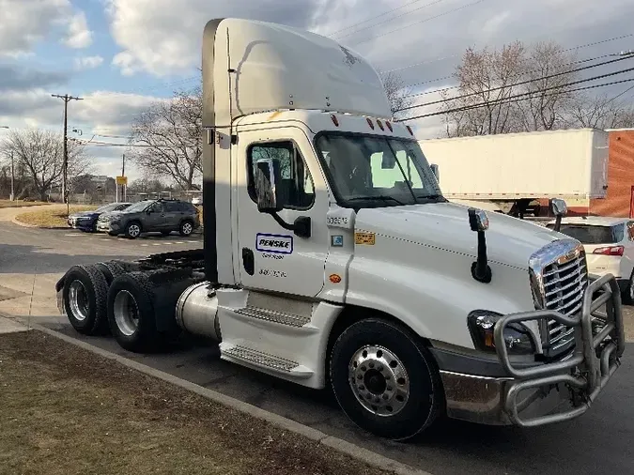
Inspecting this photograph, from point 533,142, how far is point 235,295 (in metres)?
15.7

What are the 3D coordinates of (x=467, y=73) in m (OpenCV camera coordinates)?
(10.27, -11.20, 40.62)

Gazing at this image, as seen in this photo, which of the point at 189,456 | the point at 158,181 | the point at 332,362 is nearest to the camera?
the point at 189,456

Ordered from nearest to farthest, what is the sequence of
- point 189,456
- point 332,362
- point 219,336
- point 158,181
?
1. point 189,456
2. point 332,362
3. point 219,336
4. point 158,181

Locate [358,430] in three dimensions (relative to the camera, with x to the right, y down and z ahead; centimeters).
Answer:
(34, 159, 490)

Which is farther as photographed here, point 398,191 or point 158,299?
point 158,299

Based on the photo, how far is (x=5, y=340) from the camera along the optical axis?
7145 mm

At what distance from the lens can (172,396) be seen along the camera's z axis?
531 centimetres

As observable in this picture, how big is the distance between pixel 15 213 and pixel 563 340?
157 feet

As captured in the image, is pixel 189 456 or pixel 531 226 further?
pixel 531 226

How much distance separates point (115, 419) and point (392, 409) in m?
2.21

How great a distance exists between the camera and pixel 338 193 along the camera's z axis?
4977 millimetres

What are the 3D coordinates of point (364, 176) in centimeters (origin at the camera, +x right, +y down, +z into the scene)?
(42, -53, 522)

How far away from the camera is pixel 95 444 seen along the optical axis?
14.0ft

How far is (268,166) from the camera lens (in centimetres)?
476

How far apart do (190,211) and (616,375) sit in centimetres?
2421

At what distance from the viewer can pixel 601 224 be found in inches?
414

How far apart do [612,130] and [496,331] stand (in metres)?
23.6

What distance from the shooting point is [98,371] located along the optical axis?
6023mm

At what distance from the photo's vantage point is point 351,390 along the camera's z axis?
4766 millimetres

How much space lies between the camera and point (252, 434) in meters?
4.50

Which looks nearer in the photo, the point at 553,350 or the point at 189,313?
the point at 553,350

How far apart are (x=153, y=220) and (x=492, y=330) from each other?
24.7 m
